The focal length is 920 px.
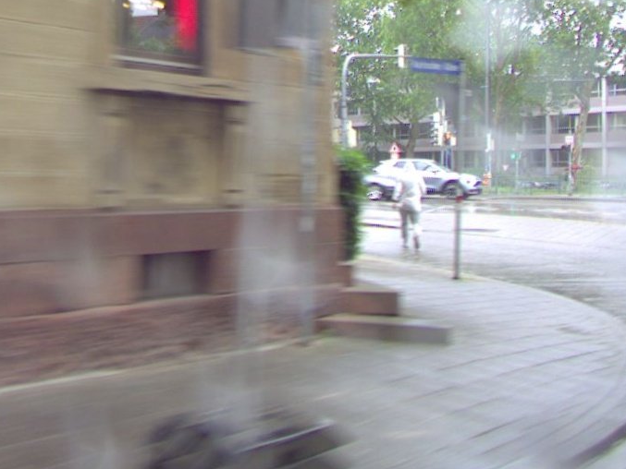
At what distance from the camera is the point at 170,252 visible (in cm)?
628

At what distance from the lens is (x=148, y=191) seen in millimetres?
6090

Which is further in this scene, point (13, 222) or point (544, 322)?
point (544, 322)

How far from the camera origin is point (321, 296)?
7.53 metres

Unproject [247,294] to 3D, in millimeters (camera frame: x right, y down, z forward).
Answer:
(-486, 415, 6777)

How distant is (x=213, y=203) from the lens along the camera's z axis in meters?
6.56

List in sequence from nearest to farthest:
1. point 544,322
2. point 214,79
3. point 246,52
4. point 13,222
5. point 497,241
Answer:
point 13,222
point 214,79
point 246,52
point 544,322
point 497,241

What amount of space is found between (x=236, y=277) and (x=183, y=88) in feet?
4.62

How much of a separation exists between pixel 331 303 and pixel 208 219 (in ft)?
5.13

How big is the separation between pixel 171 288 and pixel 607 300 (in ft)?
23.7

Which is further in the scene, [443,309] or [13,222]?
[443,309]

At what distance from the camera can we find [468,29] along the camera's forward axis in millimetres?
70086

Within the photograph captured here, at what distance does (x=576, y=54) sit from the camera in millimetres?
57039

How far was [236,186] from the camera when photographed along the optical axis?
22.2 feet

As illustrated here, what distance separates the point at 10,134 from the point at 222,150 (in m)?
1.87

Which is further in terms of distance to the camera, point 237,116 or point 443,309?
point 443,309

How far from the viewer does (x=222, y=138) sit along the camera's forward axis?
6648 mm

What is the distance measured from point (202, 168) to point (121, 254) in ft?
3.24

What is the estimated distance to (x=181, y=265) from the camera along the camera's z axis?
6.53m

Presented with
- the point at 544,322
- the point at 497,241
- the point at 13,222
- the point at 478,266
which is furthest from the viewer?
the point at 497,241

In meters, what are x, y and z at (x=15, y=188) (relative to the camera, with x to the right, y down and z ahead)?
(-1.73, -0.25, 5.18)

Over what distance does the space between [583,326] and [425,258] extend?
809 cm

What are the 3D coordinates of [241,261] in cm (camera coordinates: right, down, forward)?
(-52, 19, 678)
